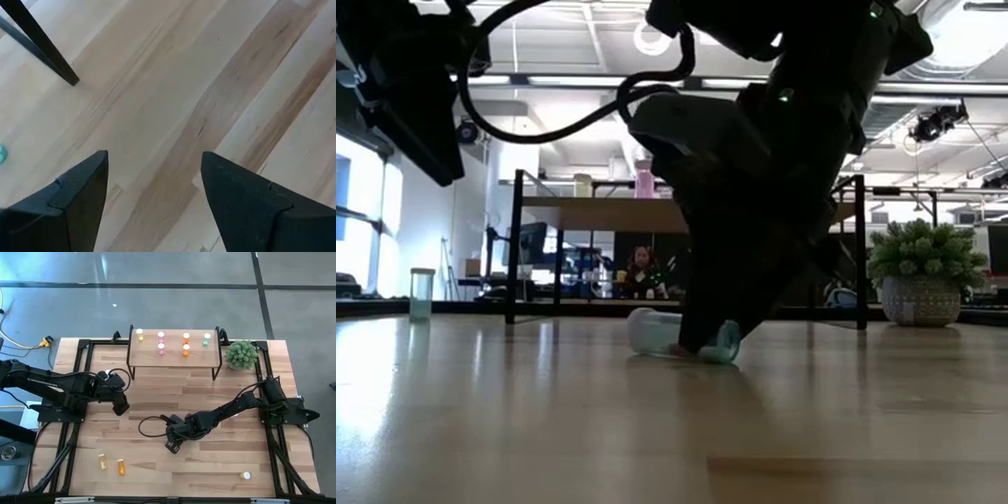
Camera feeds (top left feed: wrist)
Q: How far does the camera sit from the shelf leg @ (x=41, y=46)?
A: 0.186 m
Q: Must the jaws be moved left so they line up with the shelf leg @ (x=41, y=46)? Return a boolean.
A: true
